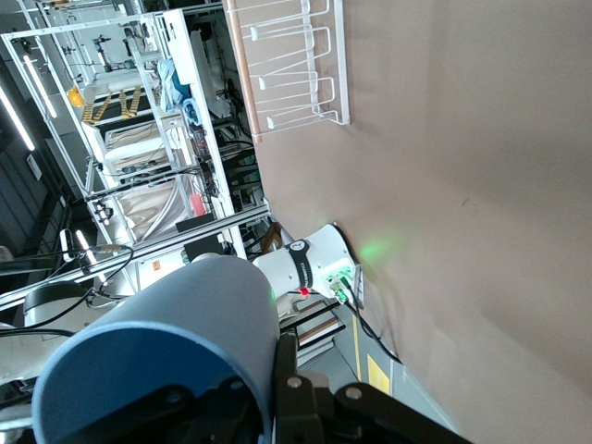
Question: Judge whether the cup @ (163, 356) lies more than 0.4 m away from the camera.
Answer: No

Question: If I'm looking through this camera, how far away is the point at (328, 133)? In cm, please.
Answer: About 83.9 cm

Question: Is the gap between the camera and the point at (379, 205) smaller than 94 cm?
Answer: Yes

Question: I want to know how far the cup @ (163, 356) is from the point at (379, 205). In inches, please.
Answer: About 24.0 in

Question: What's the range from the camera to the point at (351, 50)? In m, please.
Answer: About 0.644 m

